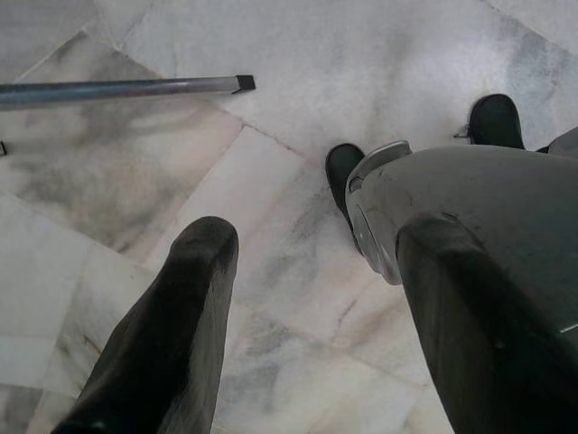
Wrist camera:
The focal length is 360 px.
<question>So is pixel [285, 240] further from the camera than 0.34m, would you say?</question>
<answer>yes</answer>
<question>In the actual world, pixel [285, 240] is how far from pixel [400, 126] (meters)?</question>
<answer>0.258</answer>
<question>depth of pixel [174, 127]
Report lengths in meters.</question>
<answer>0.572</answer>
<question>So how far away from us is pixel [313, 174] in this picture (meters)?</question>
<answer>0.582</answer>
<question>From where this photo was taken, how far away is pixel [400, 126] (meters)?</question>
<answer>0.561</answer>
